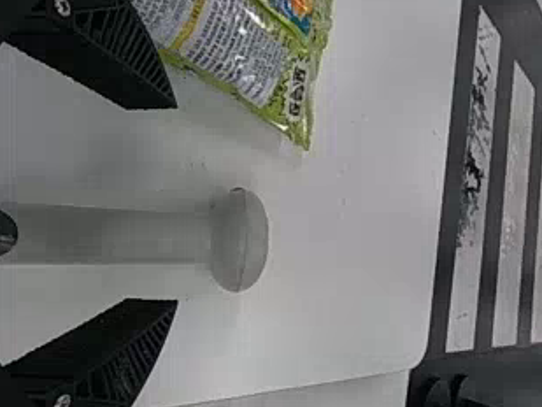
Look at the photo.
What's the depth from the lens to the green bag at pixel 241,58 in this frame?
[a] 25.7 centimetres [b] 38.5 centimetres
a
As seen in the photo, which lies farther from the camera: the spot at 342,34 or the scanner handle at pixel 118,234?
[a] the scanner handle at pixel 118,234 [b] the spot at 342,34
b
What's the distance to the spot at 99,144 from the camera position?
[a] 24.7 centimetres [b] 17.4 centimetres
a
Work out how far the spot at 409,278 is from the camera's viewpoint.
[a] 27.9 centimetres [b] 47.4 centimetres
b
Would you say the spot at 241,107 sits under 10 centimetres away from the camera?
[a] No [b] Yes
a
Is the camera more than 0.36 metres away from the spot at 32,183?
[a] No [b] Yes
a
